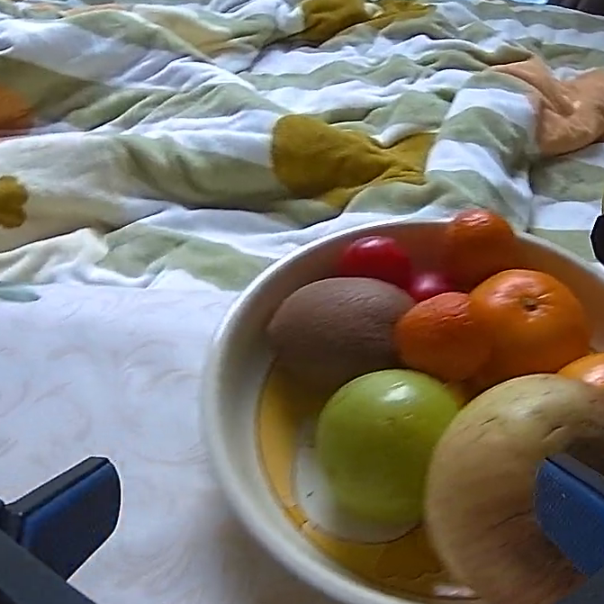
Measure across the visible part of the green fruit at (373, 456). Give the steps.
Actual size ≈ 5.3 cm
Opposite edges: (353, 515), (403, 370)
Size in pixels = sqrt((403 - 353)^2 + (515 - 370)^2) = 153 px
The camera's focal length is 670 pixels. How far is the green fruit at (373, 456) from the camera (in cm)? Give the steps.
Depth = focal length * actual size / size in pixels = 670 * 5.3 / 153 = 23.2 cm
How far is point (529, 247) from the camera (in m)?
0.310
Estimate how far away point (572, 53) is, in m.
0.966
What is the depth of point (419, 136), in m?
0.773
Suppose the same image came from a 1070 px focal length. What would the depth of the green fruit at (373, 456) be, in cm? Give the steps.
Depth = focal length * actual size / size in pixels = 1070 * 5.3 / 153 = 37.1 cm
